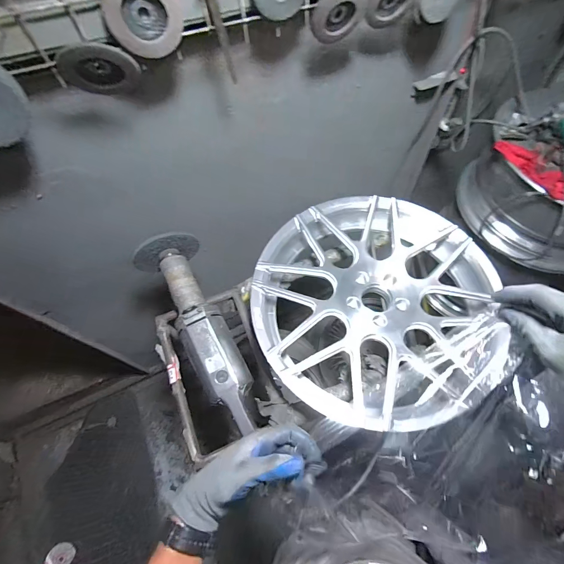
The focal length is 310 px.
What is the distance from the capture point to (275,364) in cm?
55.4

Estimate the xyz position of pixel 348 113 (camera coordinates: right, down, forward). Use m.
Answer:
(0.166, -0.399, 0.743)

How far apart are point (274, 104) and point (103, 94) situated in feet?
0.99

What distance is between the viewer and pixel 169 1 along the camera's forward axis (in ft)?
1.40

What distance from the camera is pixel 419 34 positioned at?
635mm

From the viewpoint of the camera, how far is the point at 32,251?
28.49 inches

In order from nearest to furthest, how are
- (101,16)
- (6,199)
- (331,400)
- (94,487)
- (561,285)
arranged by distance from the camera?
(101,16) → (331,400) → (6,199) → (561,285) → (94,487)

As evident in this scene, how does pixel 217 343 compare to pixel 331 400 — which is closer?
pixel 331 400

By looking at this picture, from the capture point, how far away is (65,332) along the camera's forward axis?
902 millimetres

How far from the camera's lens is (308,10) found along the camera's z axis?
49.5 centimetres

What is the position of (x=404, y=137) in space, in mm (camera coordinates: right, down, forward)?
(347, -398, 843)

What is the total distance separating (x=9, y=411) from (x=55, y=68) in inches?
54.70

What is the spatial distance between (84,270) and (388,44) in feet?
2.88

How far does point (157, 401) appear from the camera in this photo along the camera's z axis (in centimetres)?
125.6

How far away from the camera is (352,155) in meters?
0.85

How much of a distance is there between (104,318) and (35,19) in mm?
735

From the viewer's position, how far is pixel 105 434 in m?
1.22

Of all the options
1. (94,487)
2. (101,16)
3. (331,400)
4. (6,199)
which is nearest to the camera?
(101,16)

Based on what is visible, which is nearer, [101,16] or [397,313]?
[101,16]

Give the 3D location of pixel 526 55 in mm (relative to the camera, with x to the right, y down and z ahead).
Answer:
(711, -652, 847)

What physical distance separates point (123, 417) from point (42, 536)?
40.2 centimetres

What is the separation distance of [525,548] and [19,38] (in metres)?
0.84
